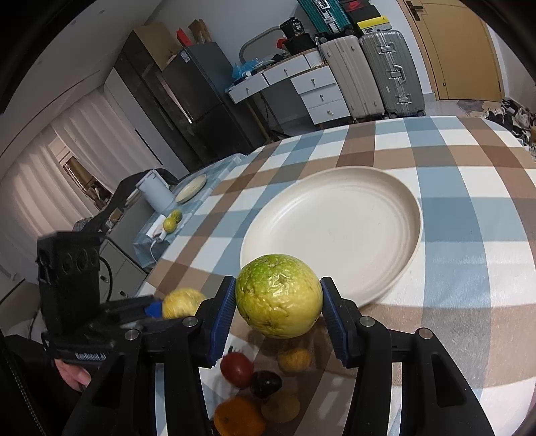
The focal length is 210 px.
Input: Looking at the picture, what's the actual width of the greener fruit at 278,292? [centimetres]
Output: Just about 4.5 centimetres.
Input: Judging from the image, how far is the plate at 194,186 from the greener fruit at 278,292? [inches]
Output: It comes to 37.2 inches.
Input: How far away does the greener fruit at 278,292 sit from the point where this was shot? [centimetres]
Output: I'd say 9.4 centimetres.
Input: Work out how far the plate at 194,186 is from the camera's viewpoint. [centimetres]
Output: 91.5 centimetres, roughly.
